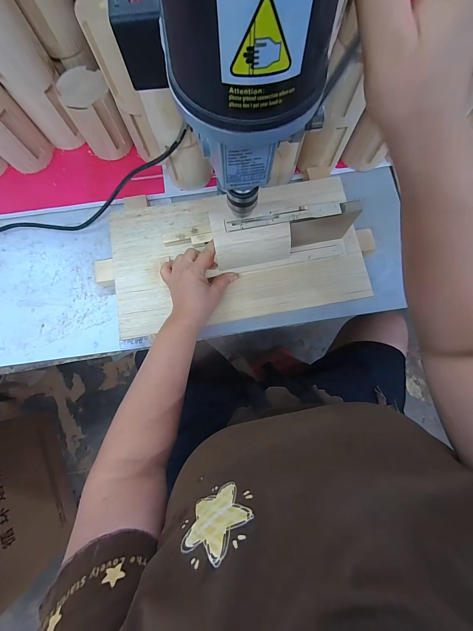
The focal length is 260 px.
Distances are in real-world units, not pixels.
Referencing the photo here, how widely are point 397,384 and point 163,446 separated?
0.405 meters

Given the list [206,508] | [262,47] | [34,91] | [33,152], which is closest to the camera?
[262,47]

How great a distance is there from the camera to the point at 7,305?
431 millimetres

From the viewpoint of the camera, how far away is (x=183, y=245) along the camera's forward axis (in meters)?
0.415

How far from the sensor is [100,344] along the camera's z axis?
42.2cm

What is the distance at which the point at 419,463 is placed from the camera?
0.185 meters

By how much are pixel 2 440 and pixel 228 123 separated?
1.074 m

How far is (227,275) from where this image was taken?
0.386m

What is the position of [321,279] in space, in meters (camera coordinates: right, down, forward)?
(0.130, -0.054, 0.401)

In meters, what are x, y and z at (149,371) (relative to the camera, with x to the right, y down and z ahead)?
(-0.103, 0.067, 0.310)

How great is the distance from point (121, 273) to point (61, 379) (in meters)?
0.905

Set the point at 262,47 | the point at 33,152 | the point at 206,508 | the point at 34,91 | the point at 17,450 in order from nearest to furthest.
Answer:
the point at 262,47, the point at 206,508, the point at 34,91, the point at 33,152, the point at 17,450

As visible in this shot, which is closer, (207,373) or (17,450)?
(207,373)

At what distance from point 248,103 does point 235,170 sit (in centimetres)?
7.9

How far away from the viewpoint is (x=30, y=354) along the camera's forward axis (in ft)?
1.355

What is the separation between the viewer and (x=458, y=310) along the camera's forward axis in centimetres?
21.0

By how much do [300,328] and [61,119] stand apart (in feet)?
3.066

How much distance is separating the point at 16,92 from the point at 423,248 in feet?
1.905

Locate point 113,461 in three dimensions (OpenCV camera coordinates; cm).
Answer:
(-11.9, 14.2, 25.5)

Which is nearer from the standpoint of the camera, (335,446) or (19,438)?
(335,446)

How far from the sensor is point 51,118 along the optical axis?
0.434 meters

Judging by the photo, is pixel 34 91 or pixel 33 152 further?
pixel 33 152

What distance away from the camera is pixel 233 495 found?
183mm
